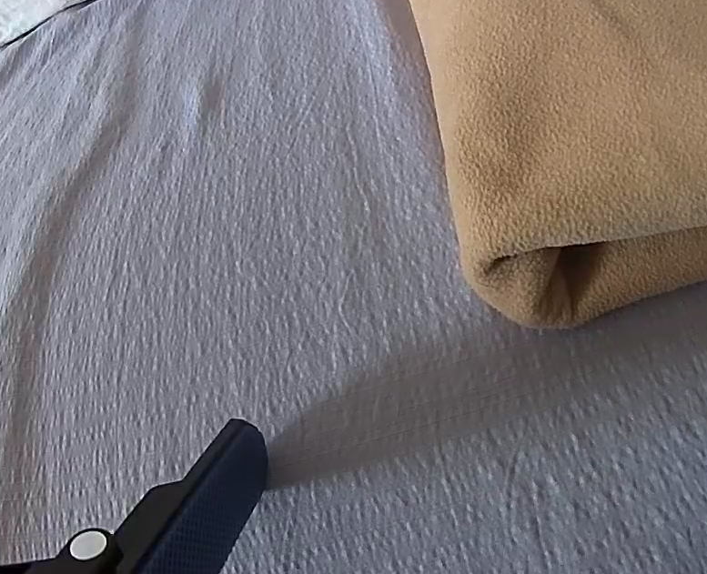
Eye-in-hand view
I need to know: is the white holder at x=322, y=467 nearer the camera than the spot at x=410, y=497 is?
I'd need a view that shows the white holder, and this one doesn't.

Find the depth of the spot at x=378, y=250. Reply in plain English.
Around 14.8 centimetres.

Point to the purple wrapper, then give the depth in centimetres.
I don't see the purple wrapper anywhere in the frame.

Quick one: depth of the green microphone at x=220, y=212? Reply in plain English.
I can't tell, because I don't see any green microphone.

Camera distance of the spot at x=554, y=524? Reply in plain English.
Maybe 10.3 centimetres.

